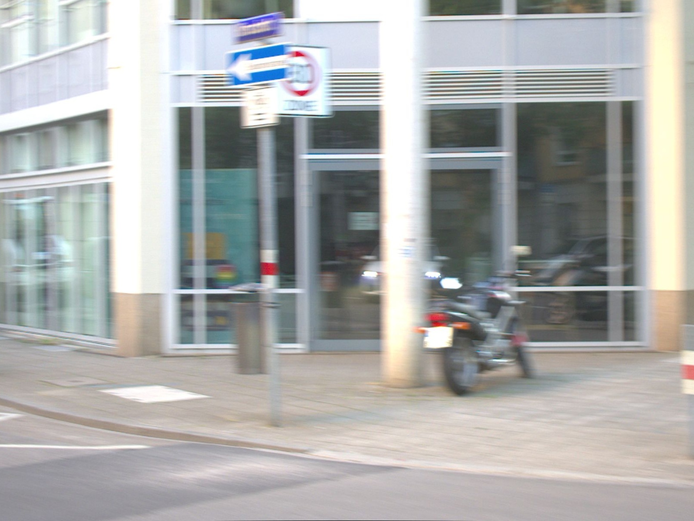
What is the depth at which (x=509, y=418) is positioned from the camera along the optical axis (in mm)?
12953

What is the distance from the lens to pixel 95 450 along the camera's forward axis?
1143 cm

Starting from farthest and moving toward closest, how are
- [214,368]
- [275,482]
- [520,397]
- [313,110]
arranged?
[214,368], [520,397], [313,110], [275,482]

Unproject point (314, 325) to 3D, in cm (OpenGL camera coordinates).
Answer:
(-40, -78, -1803)

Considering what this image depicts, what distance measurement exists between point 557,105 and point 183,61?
14.9ft

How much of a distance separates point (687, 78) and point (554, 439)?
7.19 m

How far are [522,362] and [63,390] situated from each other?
15.4ft

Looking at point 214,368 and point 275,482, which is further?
point 214,368

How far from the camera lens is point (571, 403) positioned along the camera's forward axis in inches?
549

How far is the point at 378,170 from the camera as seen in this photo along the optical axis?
17.9 metres

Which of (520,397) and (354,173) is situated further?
(354,173)

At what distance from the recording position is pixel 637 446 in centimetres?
1141

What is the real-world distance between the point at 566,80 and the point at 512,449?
748 centimetres

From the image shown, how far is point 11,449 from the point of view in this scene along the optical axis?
37.2 feet

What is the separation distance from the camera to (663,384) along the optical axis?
15172 millimetres

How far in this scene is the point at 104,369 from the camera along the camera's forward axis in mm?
17260

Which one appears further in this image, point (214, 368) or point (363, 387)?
point (214, 368)

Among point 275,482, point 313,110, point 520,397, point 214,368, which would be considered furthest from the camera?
point 214,368

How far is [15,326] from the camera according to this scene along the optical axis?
23.1 m

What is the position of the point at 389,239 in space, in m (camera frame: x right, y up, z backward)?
(0.51, 0.25, -17.93)

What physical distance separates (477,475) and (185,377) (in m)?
6.35

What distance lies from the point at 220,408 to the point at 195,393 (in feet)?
4.02

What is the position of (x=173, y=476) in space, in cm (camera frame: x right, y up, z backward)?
(-117, -144, -998)
